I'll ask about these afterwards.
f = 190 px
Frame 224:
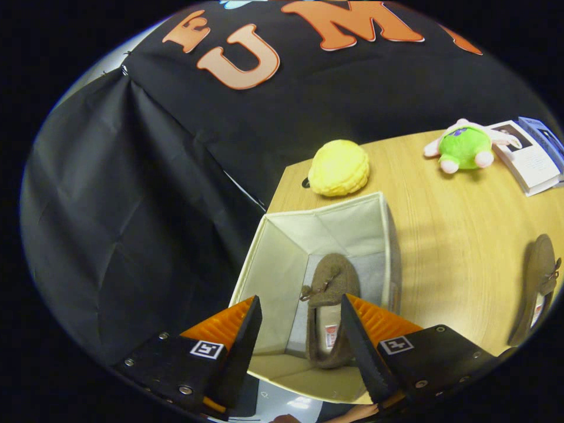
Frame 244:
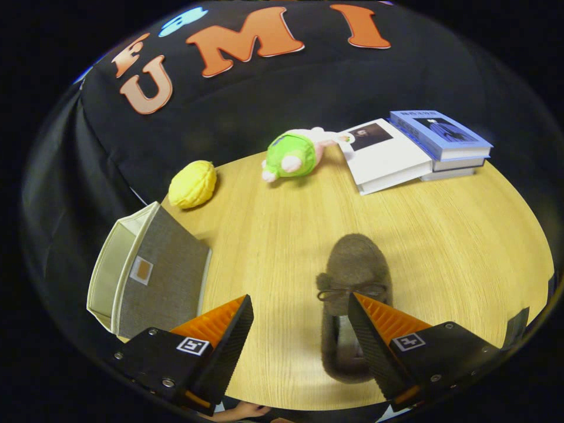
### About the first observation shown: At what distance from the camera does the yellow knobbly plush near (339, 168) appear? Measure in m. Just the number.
0.41

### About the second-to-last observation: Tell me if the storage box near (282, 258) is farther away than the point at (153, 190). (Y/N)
N

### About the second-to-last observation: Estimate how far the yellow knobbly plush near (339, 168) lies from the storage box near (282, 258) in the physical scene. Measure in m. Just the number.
0.26

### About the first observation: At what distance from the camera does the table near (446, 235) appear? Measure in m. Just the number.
0.25

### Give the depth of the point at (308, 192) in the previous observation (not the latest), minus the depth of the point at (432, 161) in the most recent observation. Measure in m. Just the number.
0.33

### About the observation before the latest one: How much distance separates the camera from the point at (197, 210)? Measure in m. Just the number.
0.84

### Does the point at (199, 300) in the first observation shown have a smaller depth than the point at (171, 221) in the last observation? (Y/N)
N

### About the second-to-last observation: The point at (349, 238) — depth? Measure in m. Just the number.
0.28

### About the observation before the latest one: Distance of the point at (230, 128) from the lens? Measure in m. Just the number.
0.77

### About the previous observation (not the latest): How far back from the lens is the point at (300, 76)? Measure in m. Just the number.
0.49

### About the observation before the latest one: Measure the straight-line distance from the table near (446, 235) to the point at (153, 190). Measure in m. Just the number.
0.95

